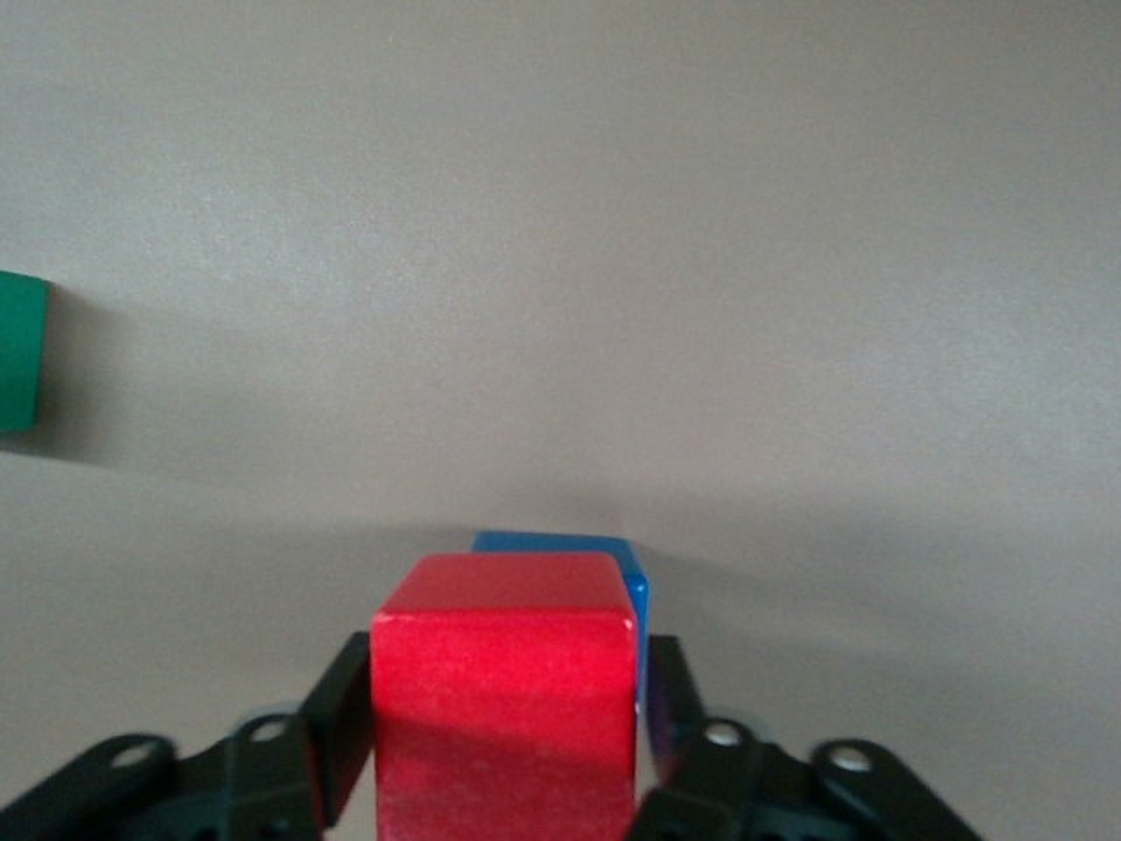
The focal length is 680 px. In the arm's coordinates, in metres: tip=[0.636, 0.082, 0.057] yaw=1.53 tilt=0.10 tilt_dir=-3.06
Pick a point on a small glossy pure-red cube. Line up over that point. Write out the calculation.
Small glossy pure-red cube: at (505, 692)
Spot straight below the gripper: (520, 670)
Error right in the picture ≈ 0.000 m
Error up in the picture ≈ 0.010 m (measured in the arm's xy plane; from this camera angle, the point appears below the landing spot)
Picture right, in the arm's axes = (cos(yaw), sin(yaw)) = (cos(1.53), sin(1.53)) = (0.041, 0.999)
Picture up, in the arm's axes = (-sin(yaw), cos(yaw)) = (-0.999, 0.041)
Move = error right × picture right + error up × picture up = 0.000 × (0.041, 0.999) + 0.010 × (-0.999, 0.041) = (-0.010, 0.000) m
Goal = tip + move = (0.636, 0.082) + (-0.010, 0.000) = (0.626, 0.082) m
Distance to move = √((-0.010)² + 0.000²) = 0.010 m
Lined up before the move (within 0.02 m)? 0.010 < 0.02, so yes
